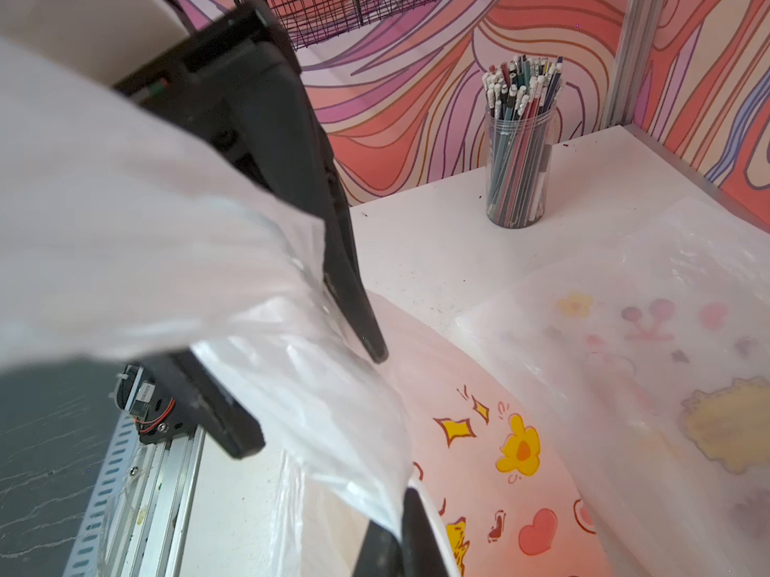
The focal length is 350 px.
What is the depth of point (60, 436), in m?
0.468
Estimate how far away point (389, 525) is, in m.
0.077
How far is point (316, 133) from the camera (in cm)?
10.5
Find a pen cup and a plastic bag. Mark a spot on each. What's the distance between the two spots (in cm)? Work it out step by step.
Pen cup: pixel (520, 140), depth: about 43.1 cm
Plastic bag: pixel (710, 369), depth: about 34.7 cm
Gap across the image: about 29.1 cm
Depth gap = 43.1 - 34.7 = 8.4 cm
Straight-line distance = sqrt(gap across the image^2 + depth gap^2) = sqrt(29.1^2 + 8.4^2) = 30.3 cm
